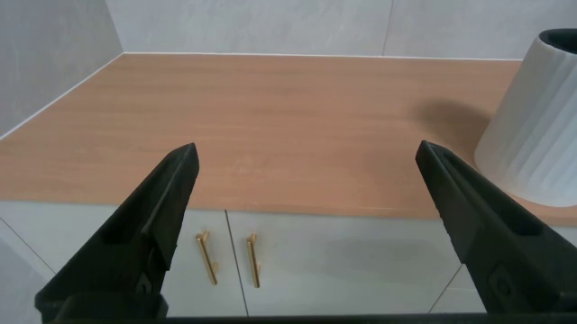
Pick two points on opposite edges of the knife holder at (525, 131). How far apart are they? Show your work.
Real span ≈ 20.4 cm
Edge pixels: (525, 56), (525, 199)
Span in pixels = 199 - 56 = 143 px
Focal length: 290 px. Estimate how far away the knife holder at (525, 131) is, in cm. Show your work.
Depth = focal length · real span / span in pixels = 290 · 20.4 / 143 = 41.4 cm
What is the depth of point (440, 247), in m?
0.49
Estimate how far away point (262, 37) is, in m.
0.86
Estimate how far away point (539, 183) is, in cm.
40.9
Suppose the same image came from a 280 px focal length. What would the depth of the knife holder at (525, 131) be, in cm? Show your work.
Depth = focal length · real span / span in pixels = 280 · 20.4 / 143 = 39.9 cm
